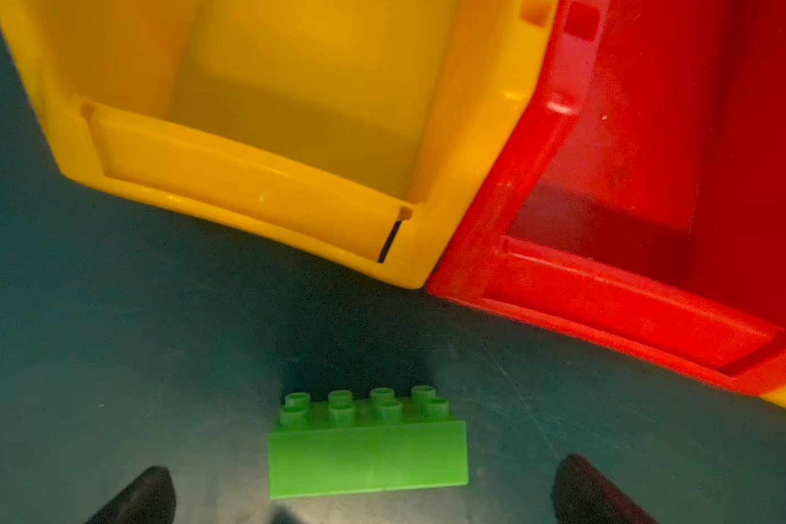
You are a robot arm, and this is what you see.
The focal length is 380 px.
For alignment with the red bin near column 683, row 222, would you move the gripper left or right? right
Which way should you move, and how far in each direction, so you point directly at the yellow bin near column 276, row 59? left by 3.2cm, up by 8.2cm
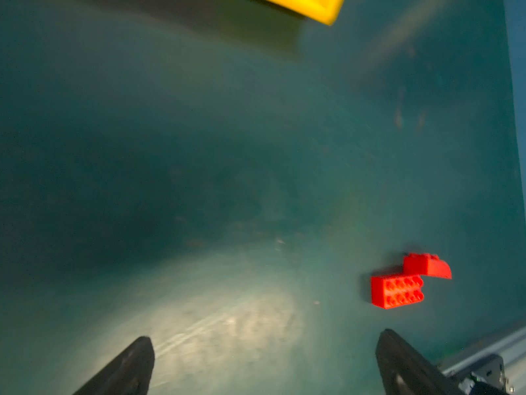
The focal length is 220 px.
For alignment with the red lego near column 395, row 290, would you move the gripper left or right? right
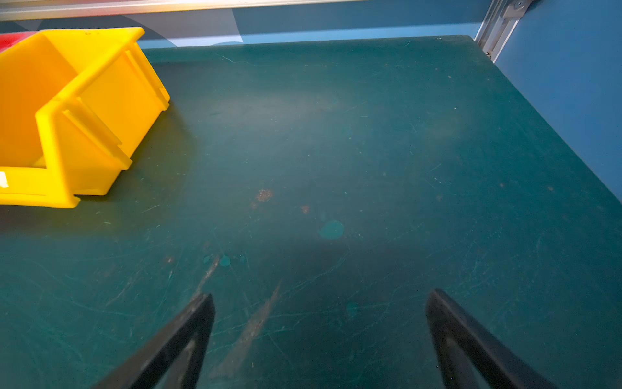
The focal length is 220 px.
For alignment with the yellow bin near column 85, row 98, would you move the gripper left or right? left
